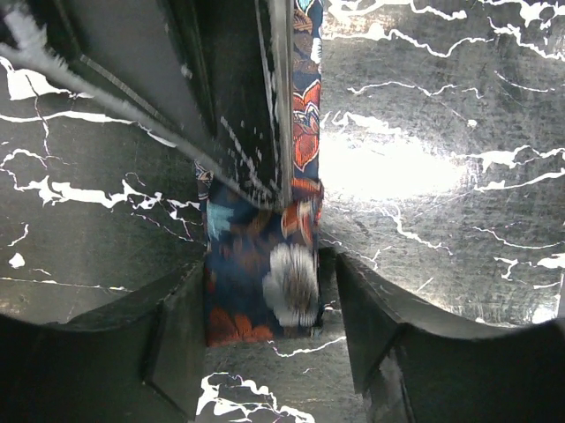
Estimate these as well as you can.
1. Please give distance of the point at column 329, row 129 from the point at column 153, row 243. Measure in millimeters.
~96 mm
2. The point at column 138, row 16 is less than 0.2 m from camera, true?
yep
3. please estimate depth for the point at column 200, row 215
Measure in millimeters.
~157 mm
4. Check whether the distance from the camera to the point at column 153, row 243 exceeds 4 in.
yep
